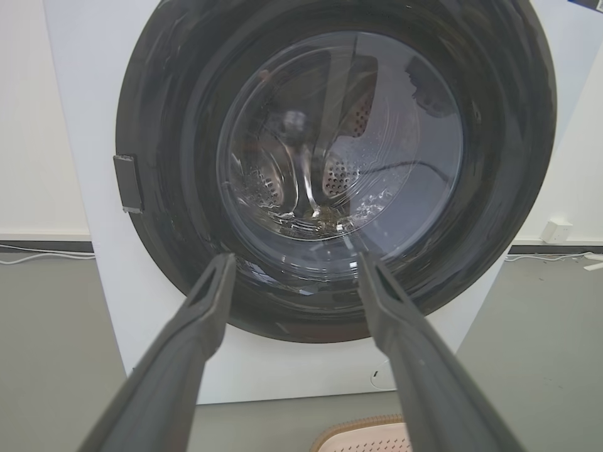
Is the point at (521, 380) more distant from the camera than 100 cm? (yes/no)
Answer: no
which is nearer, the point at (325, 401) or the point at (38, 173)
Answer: the point at (325, 401)
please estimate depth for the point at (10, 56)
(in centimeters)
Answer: approximately 74.8 cm
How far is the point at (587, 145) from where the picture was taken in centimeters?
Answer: approximately 86.3 cm
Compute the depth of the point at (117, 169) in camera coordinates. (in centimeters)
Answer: approximately 28.5 cm
